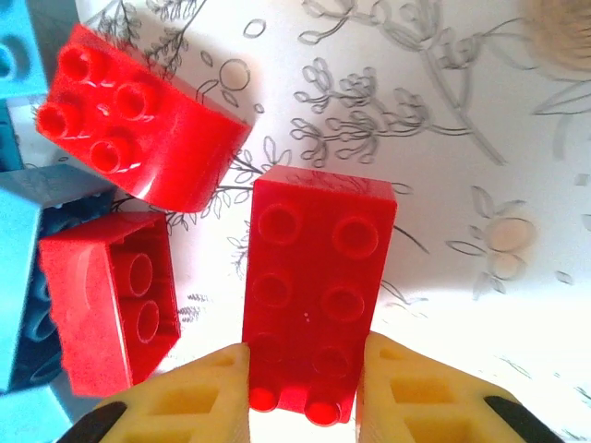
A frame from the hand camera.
[INFO] the red lego seen at column 316, row 287 depth: 8.4 centimeters
[INFO] farther one between the spot at pixel column 240, row 328 and the spot at pixel column 524, row 217: the spot at pixel column 240, row 328
[INFO] depth reading for the spot at pixel column 145, row 45: 10.6 centimeters
[INFO] distance camera to the spot at pixel column 176, row 274: 12.6 centimeters
[INFO] the spot at pixel column 51, row 353 distance from viewpoint: 12.4 centimeters
[INFO] real distance the red lego seen at column 316, row 287 to the spot at pixel column 240, row 328: 5.5 centimeters
[INFO] estimated depth of the spot at pixel column 223, row 114: 9.6 centimeters
[INFO] true distance the spot at pixel column 524, row 217 to the spot at pixel column 51, row 353: 16.0 centimeters
